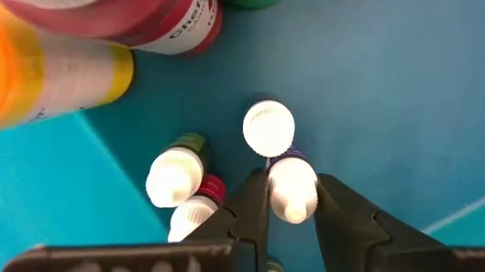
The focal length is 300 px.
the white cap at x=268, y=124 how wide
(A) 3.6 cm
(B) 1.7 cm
(B) 1.7 cm
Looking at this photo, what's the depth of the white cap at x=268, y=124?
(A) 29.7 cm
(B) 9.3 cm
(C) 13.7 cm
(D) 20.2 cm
(B) 9.3 cm
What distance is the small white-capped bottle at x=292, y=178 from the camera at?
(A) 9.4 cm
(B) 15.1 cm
(A) 9.4 cm
